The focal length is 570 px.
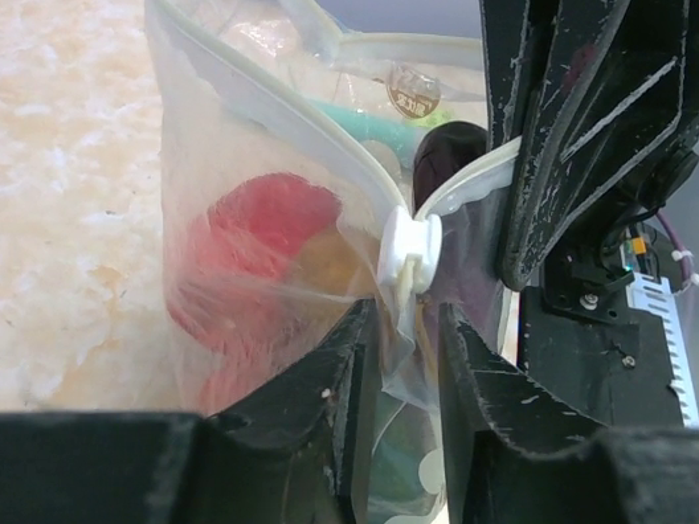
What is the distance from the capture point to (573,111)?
0.139 m

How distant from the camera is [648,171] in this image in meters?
0.371

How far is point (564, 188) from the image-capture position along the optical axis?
0.512 ft

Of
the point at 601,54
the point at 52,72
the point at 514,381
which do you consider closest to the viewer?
the point at 514,381

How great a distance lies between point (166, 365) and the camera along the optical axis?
0.348 m

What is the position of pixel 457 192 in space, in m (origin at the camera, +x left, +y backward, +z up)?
(-0.027, -0.138, 0.017)

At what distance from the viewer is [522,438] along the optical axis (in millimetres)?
66

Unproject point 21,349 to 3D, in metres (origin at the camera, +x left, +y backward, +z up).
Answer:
(0.183, -0.340, -0.049)

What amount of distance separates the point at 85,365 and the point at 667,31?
1.078 feet

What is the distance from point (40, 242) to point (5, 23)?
0.287 m

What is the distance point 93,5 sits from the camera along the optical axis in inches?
23.51

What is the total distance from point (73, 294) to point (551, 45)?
32.7 cm

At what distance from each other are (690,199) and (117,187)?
536 mm

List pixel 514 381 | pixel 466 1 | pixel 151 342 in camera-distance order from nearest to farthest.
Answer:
pixel 514 381, pixel 151 342, pixel 466 1

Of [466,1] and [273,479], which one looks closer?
[273,479]

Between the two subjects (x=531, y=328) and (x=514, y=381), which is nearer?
(x=514, y=381)

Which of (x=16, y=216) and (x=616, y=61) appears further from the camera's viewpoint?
(x=16, y=216)

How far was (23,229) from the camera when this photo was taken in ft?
1.297

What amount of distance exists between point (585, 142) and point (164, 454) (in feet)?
0.479

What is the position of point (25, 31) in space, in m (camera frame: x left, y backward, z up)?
(0.297, -0.547, 0.214)

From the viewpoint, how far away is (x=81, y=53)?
21.23 inches

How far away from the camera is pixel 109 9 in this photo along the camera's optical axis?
1.962 ft

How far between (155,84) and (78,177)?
0.137m
